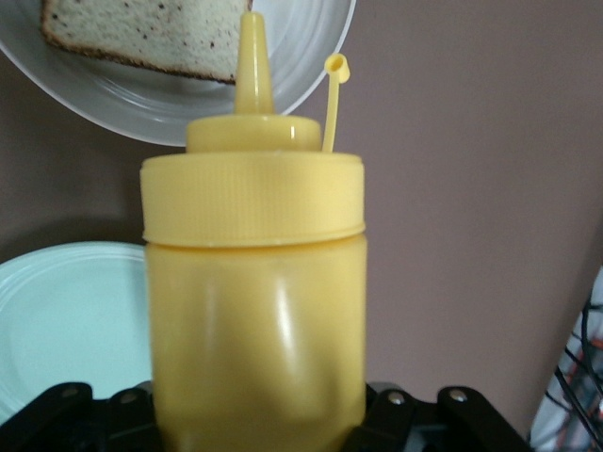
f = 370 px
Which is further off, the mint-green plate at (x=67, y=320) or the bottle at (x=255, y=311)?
The mint-green plate.
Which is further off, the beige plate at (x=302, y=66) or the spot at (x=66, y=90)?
The beige plate at (x=302, y=66).
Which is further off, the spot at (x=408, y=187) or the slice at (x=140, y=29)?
The spot at (x=408, y=187).
